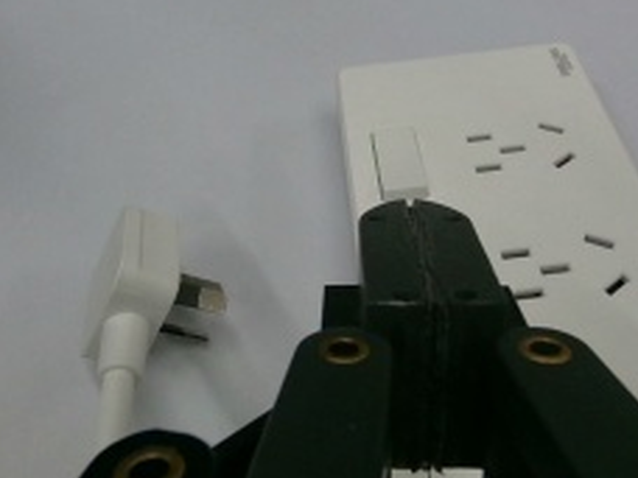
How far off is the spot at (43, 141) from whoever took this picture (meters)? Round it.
About 0.24 m.
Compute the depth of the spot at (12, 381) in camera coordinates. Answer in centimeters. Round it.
Looks like 19 cm.
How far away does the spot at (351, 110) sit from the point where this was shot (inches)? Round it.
That's 8 in.
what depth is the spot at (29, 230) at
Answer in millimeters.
The depth is 219 mm.
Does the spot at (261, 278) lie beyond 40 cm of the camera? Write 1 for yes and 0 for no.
0
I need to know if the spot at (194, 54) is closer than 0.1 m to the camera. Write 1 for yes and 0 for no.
0
